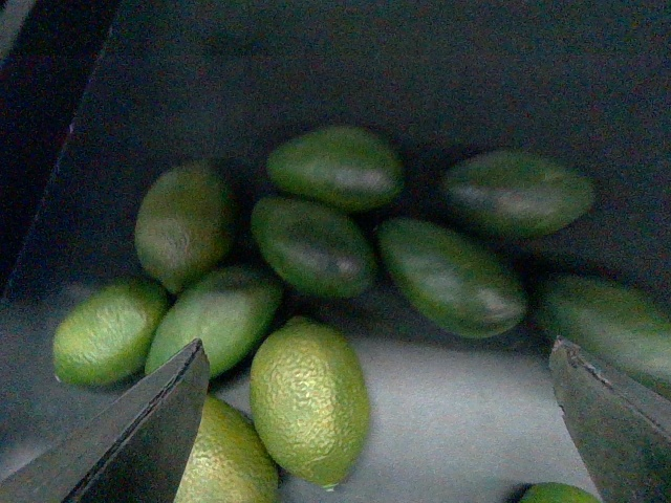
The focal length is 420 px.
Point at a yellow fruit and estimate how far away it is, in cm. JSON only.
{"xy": [310, 409], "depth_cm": 20.2}
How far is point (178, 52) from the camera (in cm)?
37.0
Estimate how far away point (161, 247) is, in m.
0.251
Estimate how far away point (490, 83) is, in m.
0.310
